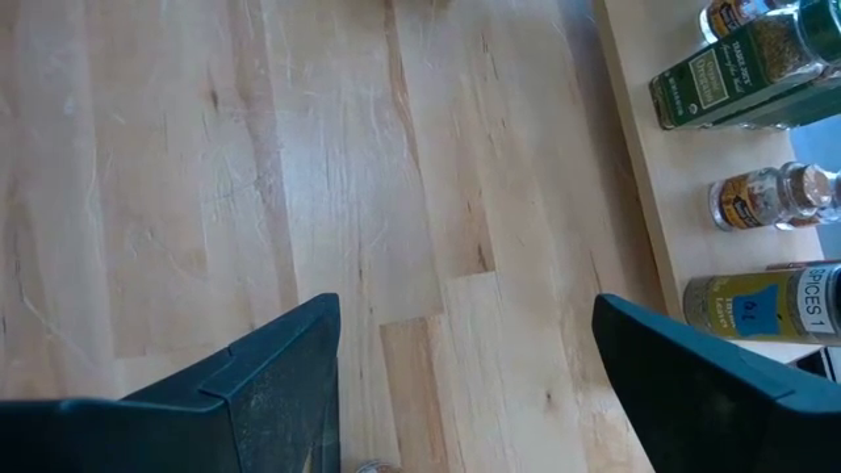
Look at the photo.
<question>How far does the spice jar located at x=769, y=196 lie from the point of view of this shot? Answer in a sentence.</question>
<answer>It's 29.0 cm away.</answer>
<question>Is the spice jar located at x=769, y=196 sitting left or right of the fingertips? Tell me briefly.</question>
<answer>Right!</answer>
